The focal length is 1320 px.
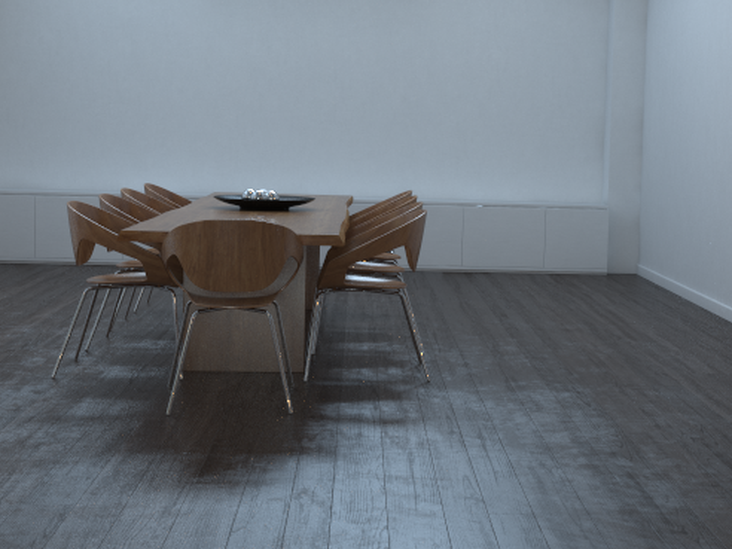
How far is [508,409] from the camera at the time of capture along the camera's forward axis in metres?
5.88

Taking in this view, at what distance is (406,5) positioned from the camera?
11964 mm

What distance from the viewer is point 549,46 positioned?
12006mm

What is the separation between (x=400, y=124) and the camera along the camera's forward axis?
12.1m

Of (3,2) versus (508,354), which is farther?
(3,2)

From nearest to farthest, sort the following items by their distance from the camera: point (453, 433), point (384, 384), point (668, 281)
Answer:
point (453, 433) < point (384, 384) < point (668, 281)

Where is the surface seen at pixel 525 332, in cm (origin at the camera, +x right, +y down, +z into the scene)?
(100, 36, 820)

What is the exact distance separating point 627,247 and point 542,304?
8.50 feet

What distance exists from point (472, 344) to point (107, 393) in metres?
2.36

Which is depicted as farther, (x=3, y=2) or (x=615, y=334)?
(x=3, y=2)

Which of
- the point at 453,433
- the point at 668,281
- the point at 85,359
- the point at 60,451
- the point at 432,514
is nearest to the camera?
the point at 432,514

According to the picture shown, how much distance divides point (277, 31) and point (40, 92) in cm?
215

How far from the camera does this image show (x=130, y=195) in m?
8.34

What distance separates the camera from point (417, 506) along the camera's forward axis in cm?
435

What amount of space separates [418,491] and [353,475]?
0.31 m

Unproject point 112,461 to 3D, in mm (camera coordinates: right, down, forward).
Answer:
(-905, 672, 4920)

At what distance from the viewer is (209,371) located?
674cm

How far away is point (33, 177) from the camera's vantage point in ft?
39.8

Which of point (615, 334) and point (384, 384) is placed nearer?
point (384, 384)

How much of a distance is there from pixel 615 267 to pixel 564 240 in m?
0.58

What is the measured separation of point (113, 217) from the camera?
274 inches

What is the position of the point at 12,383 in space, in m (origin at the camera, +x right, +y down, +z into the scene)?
(-1.63, 0.50, 6.38)

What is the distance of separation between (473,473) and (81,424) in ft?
5.60
